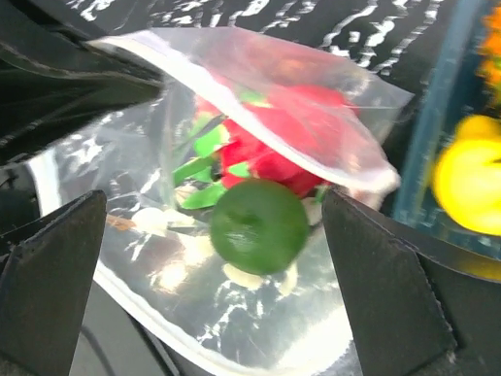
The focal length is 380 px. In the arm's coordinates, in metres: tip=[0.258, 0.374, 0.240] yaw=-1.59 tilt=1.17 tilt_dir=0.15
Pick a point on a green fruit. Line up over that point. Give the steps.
Green fruit: pixel (259, 223)
Going straight down, the gripper lands at: (280, 222)
Error right in the picture ≈ -0.013 m
Error up in the picture ≈ -0.001 m
Picture right, in the arm's axes = (cos(yaw), sin(yaw)) = (cos(-1.59), sin(-1.59)) = (-0.019, -1.000)
Picture up, in the arm's axes = (-sin(yaw), cos(yaw)) = (1.000, -0.019)
Move = error right × picture right + error up × picture up = -0.013 × (-0.019, -1.000) + (-0.001) × (1.000, -0.019) = (-0.001, 0.013) m
Goal = tip + move = (0.258, 0.374) + (-0.001, 0.013) = (0.257, 0.387) m
Distance to move = √((-0.001)² + 0.013²) = 0.013 m
Lined up before the move (within 0.02 m)? 0.013 < 0.02, so yes
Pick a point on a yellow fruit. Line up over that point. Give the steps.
Yellow fruit: pixel (473, 126)
Going straight down, the gripper lands at: (280, 222)
Error right in the picture ≈ 0.134 m
Error up in the picture ≈ 0.069 m
Picture right, in the arm's axes = (cos(yaw), sin(yaw)) = (cos(-1.59), sin(-1.59)) = (-0.019, -1.000)
Picture up, in the arm's axes = (-sin(yaw), cos(yaw)) = (1.000, -0.019)
Move = error right × picture right + error up × picture up = 0.134 × (-0.019, -1.000) + 0.069 × (1.000, -0.019) = (0.066, -0.135) m
Goal = tip + move = (0.258, 0.374) + (0.066, -0.135) = (0.324, 0.239) m
Distance to move = √(0.066² + (-0.135)²) = 0.150 m
Lined up before the move (within 0.02 m)? 0.150 ≥ 0.02, so no
